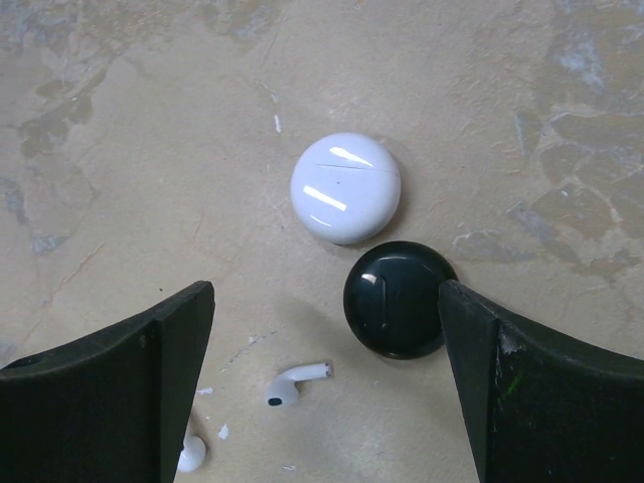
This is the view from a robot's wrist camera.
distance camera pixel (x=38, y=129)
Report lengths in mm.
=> ~243 mm
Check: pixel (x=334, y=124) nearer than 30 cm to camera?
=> Yes
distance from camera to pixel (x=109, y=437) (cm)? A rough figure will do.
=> ~8 cm
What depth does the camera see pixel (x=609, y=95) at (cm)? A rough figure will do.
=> ~16 cm
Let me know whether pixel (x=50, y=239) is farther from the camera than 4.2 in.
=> Yes
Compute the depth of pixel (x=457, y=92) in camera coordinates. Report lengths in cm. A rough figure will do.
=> ~18 cm
